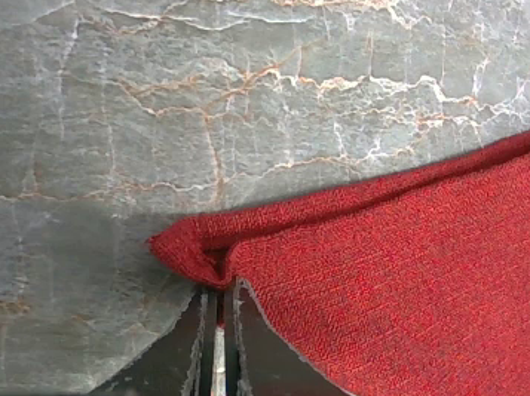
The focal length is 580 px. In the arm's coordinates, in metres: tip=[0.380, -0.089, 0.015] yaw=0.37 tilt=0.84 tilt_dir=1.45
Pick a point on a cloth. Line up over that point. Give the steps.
Cloth: at (518, 272)
Where the gripper would land: (214, 290)
Error right in the image ≈ 0.121 m
Error up in the image ≈ -0.011 m, ignoring height (the point only appears above the landing spot because of the viewpoint)
Image right, in the arm's axes = (cos(yaw), sin(yaw)) = (cos(0.37), sin(0.37)) = (0.932, 0.362)
Image up, in the arm's axes = (-sin(yaw), cos(yaw)) = (-0.362, 0.932)
Move = error right × image right + error up × image up = 0.121 × (0.932, 0.362) + (-0.011) × (-0.362, 0.932) = (0.117, 0.034) m
New position = tip + move = (0.380, -0.089) + (0.117, 0.034) = (0.497, -0.055) m
Length of the move = √(0.117² + 0.034²) = 0.122 m
Lined up before moving (within 0.02 m)? 0.122 ≥ 0.02, so no
